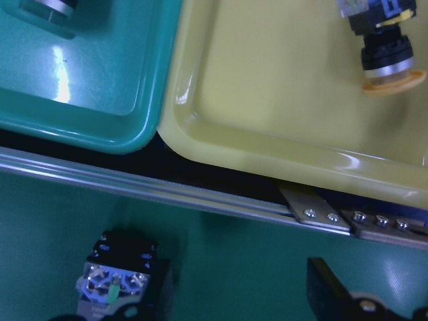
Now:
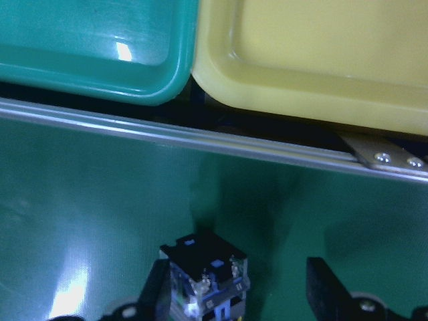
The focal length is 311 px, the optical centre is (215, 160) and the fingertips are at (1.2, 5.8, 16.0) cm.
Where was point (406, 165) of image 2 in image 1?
[327, 220]
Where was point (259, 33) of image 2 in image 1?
[215, 96]
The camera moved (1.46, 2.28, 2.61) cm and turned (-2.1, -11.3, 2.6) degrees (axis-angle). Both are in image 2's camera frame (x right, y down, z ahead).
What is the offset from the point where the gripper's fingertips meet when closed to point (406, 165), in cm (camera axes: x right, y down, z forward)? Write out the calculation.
In image 1: (327, 220)
Lens distortion: small
Without the rotation = (327, 220) rotated by (2.1, 11.3, -2.6) degrees = (404, 206)
Disparity in y = 206 − 165 = 41 px
Pixels from centre = 206 − 160 = 46 px
Depth = (focal length × move down − pixels from centre × move ahead) / disparity = (311 × 2.28 − 46 × 2.61) / 41 = (709.08 − 120.06) / 41 = 589.02 / 41 = 14.4 cm
Right of the camera = (x − centre x) × depth / focal length = (406 − 215) × 14.4 / 311 = 8.8 cm
Down from the camera = (y − centre y) × depth / focal length = (165 − 160) × 14.4 / 311 = 0.2 cm
From the fingertips = (right, down, depth) − fingertips = (8.8, 0.2, 14.4) − (1.2, 5.8, 16.0) = (7.6, -5.6, -1.6) cm
Between the fingers? no
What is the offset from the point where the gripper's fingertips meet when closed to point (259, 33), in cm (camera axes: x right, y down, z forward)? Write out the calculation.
In image 1: (215, 96)
Lens distortion: small
Without the rotation = (215, 96) rotated by (2.1, 11.3, -2.6) degrees = (274, 81)
Disparity in y = 81 − 33 = 48 px
Pixels from centre = 81 − 160 = -79 px
Depth = (focal length × move down − pixels from centre × move ahead) / disparity = (311 × 2.28 − (-79) × 2.61) / 48 = (709.08 − (-206.19)) / 48 = 915.27 / 48 = 19.1 cm
Right of the camera = (x − centre x) × depth / focal length = (259 − 215) × 19.1 / 311 = 2.7 cm
Down from the camera = (y − centre y) × depth / focal length = (33 − 160) × 19.1 / 311 = -7.8 cm
From the fingertips = (right, down, depth) − fingertips = (2.7, -7.8, 19.1) − (1.2, 5.8, 16.0) = (1.5, -13.6, 3.1) cm
Between the fingers? no
